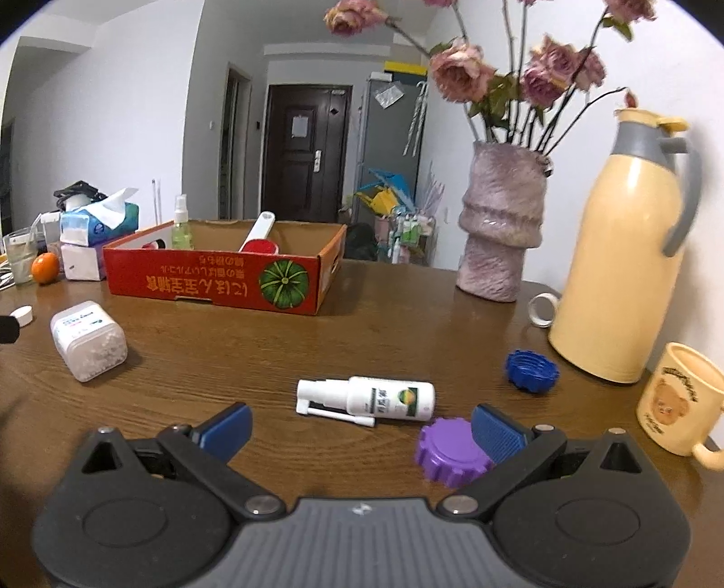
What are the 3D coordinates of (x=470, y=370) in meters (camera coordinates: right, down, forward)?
(0.104, 0.043, 0.315)

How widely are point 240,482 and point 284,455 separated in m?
0.151

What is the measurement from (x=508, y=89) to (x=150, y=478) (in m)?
0.523

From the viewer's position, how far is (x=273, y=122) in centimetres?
395.3

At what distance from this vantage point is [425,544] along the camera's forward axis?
46mm

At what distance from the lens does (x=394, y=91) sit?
7.922 feet

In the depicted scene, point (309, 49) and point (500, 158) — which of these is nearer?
point (500, 158)

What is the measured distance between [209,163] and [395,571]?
138.69 inches

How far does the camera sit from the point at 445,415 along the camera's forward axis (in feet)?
0.829

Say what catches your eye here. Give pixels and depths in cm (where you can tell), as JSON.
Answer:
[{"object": "yellow thermos", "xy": [627, 253], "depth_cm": 26.2}, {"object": "mug", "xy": [679, 403]}, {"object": "white nasal spray bottle", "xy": [369, 400], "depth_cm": 22.9}, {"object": "red cardboard box", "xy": [213, 285], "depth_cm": 37.6}, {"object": "tape roll", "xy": [543, 310], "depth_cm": 43.6}, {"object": "purple cap", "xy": [448, 450], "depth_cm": 19.6}]

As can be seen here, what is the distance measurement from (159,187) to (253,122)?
200.2cm

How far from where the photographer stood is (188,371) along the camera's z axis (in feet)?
0.875

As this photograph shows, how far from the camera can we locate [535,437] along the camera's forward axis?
8.7 centimetres

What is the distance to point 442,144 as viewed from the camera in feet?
6.313

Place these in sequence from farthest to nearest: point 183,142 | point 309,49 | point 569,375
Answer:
1. point 309,49
2. point 183,142
3. point 569,375

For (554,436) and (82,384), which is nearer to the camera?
(554,436)

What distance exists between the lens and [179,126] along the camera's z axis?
208.7 cm

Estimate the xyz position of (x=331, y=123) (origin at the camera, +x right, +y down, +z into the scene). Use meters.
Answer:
(-0.450, -2.794, 4.016)
